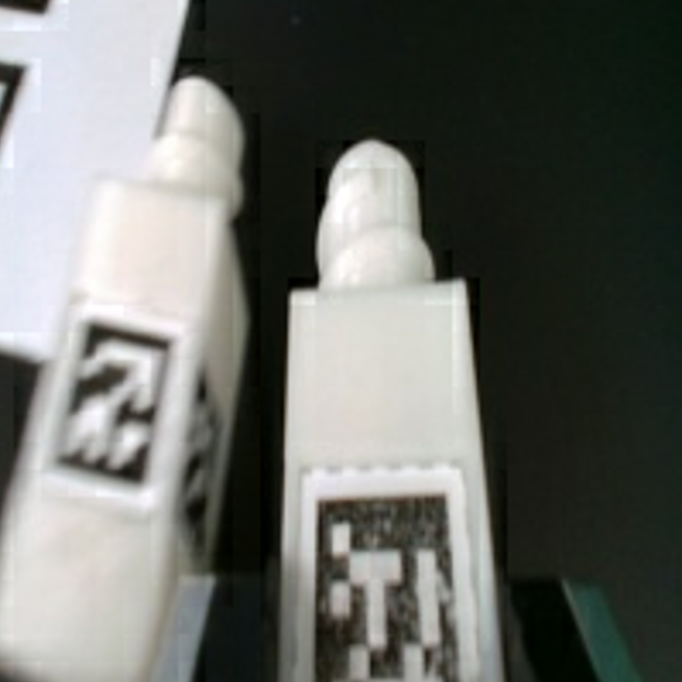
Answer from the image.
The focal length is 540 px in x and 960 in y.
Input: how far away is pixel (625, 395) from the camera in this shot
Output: Pixel (625, 395) sits about 14 cm away.
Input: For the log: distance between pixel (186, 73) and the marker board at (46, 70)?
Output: I get 4 cm.
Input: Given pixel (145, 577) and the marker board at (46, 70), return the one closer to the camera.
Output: It's pixel (145, 577).
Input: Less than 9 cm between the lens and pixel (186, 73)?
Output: No
